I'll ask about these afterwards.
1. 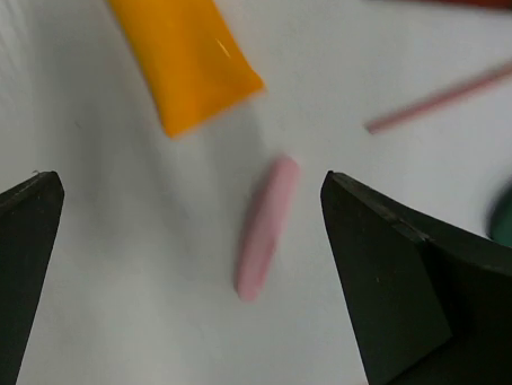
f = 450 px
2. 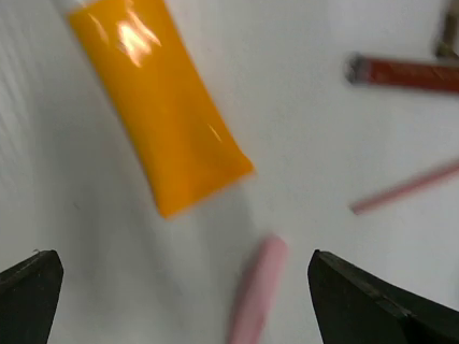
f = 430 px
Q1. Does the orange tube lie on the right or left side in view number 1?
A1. left

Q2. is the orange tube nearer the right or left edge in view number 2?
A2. left

